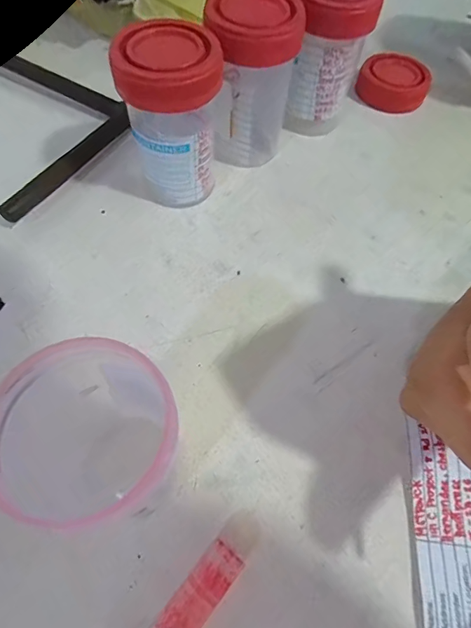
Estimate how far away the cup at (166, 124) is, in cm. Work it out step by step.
Edges: (168, 19), (168, 207)
Actual span ≈ 8.4 cm
Span in pixels = 207 - 19 = 188 px
Focal length ≈ 390 px
Distance from the camera = focal length · actual span / span in pixels = 390 · 8.4 / 188 = 17.4 cm
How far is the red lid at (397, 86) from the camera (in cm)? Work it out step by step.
Edges: (355, 83), (431, 83)
Actual span ≈ 4.7 cm
Span in pixels = 431 - 355 = 76 px
Distance from the camera = focal length · actual span / span in pixels = 390 · 4.7 / 76 = 24.1 cm
